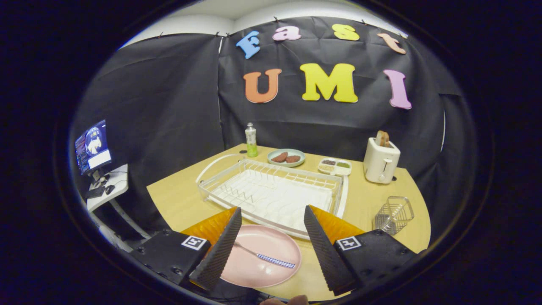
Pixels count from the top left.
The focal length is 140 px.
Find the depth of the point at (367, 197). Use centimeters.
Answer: 37.8 cm from the camera.
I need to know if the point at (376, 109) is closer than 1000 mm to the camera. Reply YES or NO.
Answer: YES
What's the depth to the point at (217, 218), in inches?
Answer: Close to 4.3 in.
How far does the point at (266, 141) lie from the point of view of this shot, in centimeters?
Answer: 99.8 cm from the camera.
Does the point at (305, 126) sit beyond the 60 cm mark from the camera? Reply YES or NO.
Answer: YES
